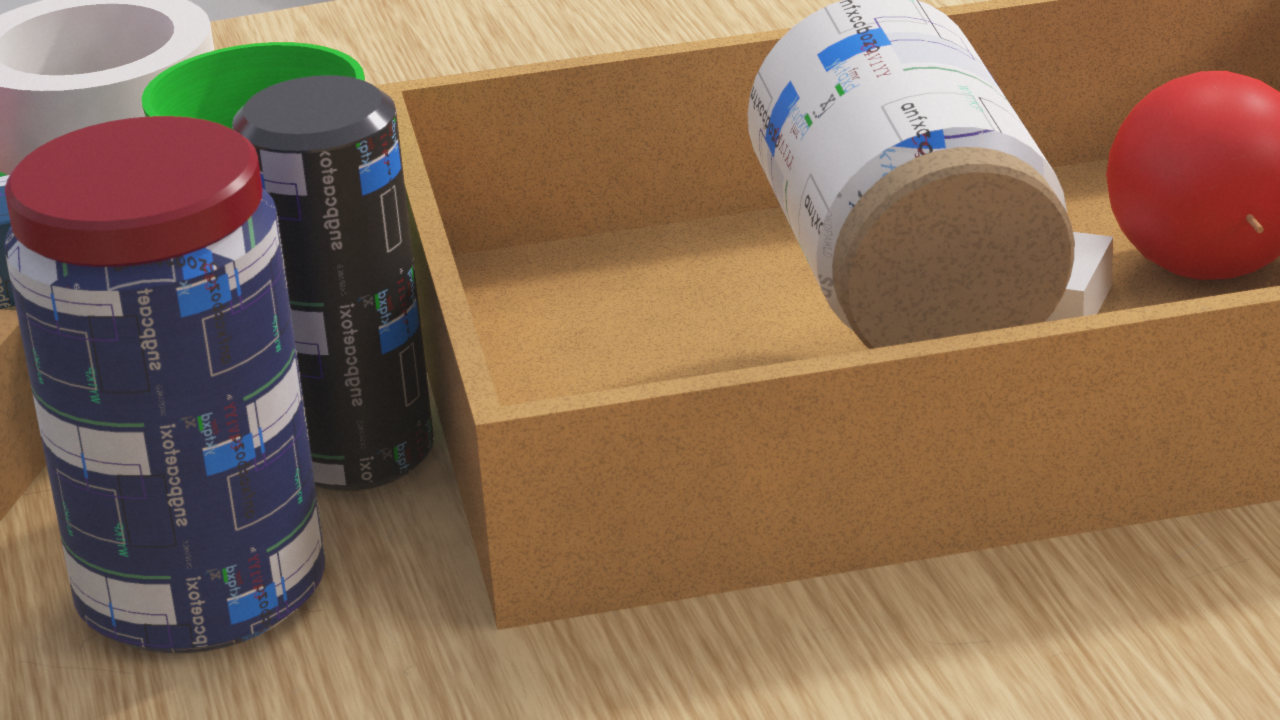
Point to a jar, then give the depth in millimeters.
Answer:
[165,381], 830 millimeters

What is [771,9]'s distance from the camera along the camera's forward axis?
4.273 feet

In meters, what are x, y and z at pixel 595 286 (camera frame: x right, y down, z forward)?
(-0.017, -0.028, 1.072)

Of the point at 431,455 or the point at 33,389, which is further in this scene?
the point at 431,455

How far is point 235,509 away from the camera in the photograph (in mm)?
859

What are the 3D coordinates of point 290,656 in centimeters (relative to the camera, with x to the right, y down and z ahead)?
(-10.9, 9.2, 87.9)

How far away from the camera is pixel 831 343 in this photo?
3.356ft

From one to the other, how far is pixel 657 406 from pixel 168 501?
0.150m

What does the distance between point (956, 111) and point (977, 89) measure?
2.5 cm

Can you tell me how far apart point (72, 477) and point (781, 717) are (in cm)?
22.6

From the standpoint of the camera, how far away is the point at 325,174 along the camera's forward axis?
0.899 m

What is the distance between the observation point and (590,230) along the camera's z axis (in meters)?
1.109

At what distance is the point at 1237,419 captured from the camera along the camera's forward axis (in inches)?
35.52

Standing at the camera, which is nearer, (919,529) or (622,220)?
(919,529)

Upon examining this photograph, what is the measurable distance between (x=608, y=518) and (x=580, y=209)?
254mm

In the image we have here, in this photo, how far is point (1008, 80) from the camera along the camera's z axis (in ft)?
3.652

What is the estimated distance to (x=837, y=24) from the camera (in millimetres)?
963

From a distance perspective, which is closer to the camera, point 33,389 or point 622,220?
point 33,389
